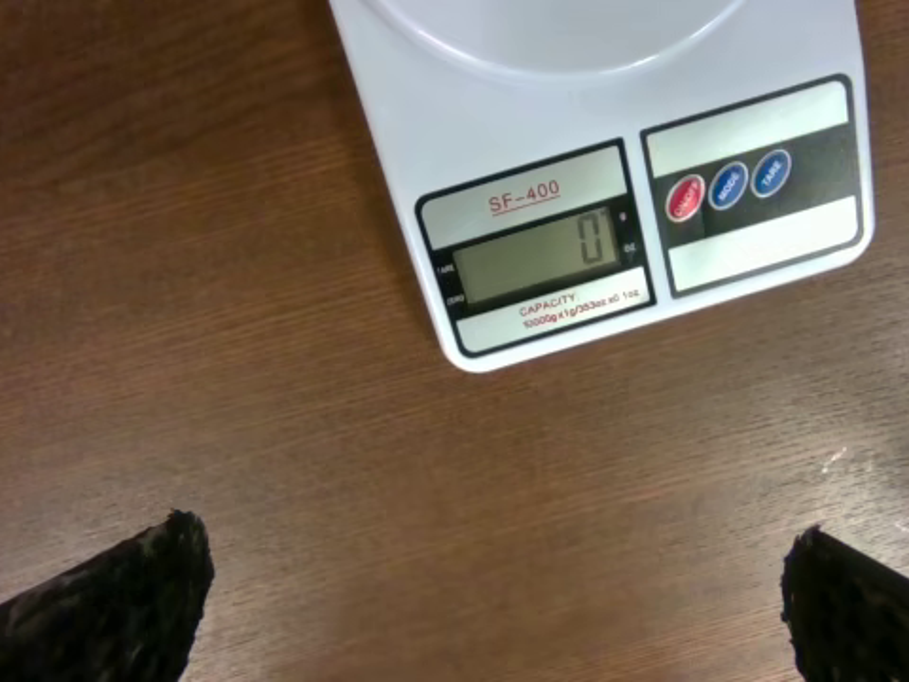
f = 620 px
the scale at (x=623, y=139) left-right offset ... 1.4 inches right
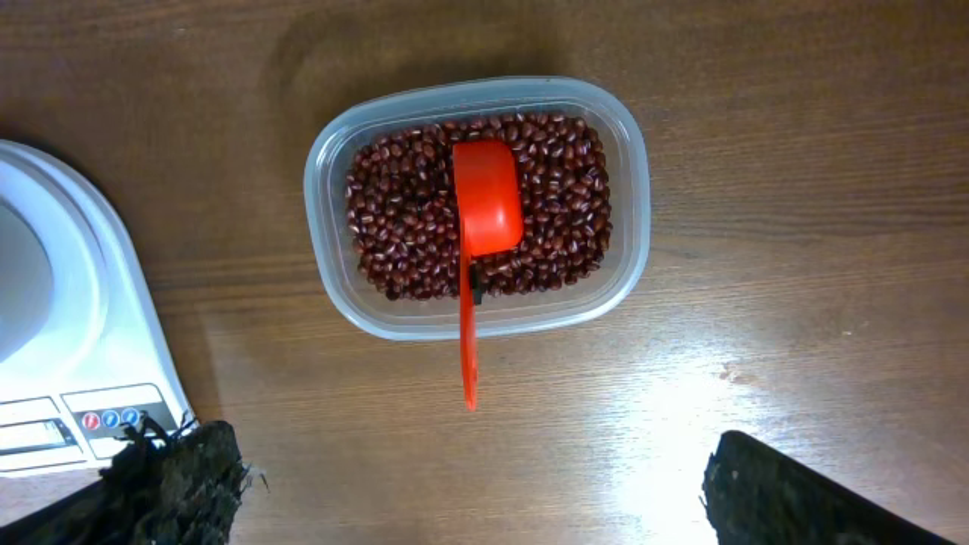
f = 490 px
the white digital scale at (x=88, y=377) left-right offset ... 10.1 inches left
